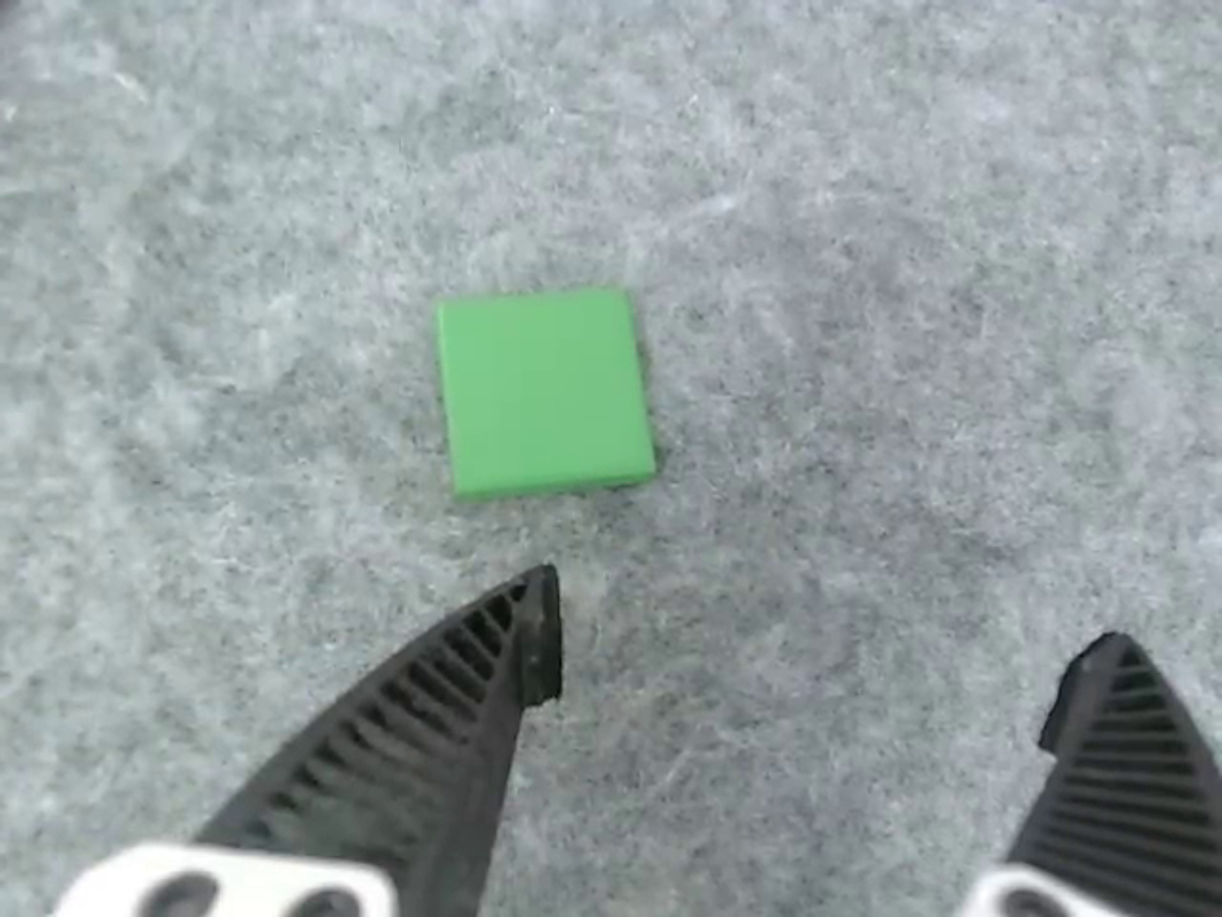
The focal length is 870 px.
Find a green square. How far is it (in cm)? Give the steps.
Pixel: (545, 392)
Endpoints: (443, 401), (644, 381)
Size in the image = sqrt((644 - 443)^2 + (401 - 381)^2) = 202 px
True size: about 3.7 cm
Depth = focal length * true size / size in the image = 870 * 3.7 / 202 = 15.9 cm
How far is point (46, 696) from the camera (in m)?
0.137
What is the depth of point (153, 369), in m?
0.153
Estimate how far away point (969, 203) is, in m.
0.192
